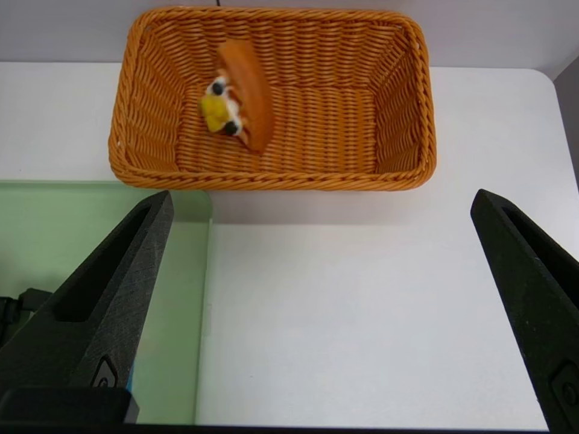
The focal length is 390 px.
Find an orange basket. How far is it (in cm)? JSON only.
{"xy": [344, 58], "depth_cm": 43.2}
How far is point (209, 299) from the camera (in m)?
0.396
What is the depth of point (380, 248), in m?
0.413
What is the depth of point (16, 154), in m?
0.445
